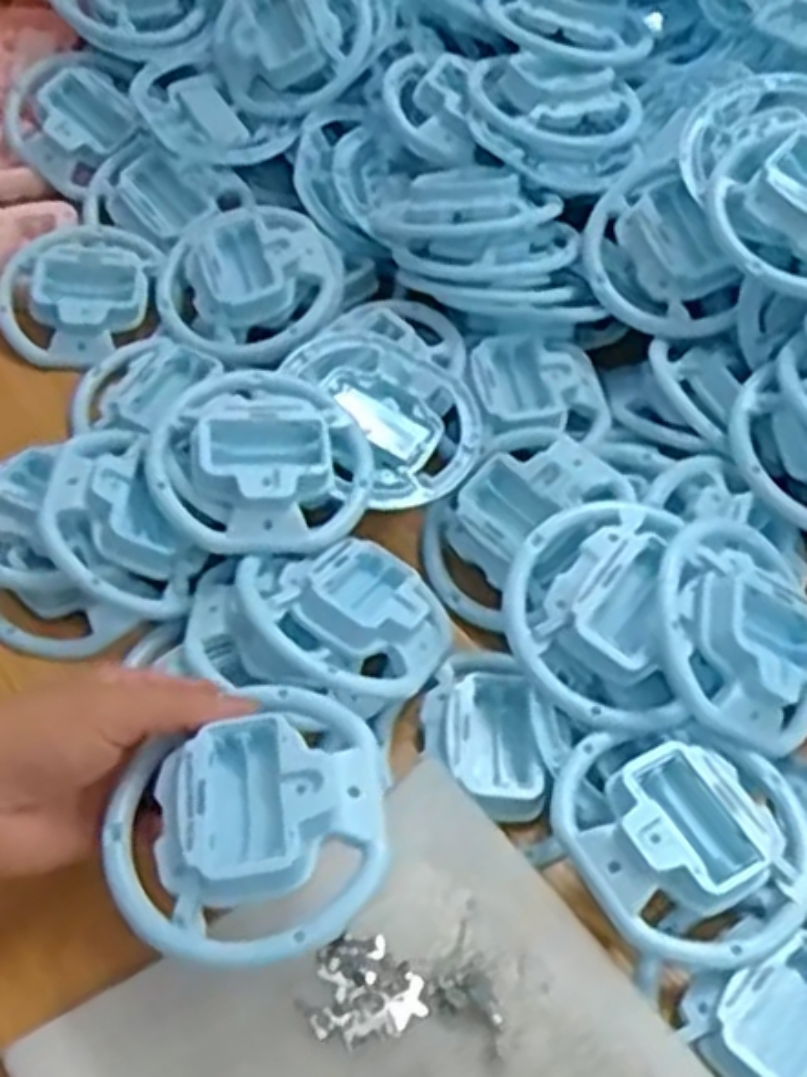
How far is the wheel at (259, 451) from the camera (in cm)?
54.3
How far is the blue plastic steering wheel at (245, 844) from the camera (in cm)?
39.9
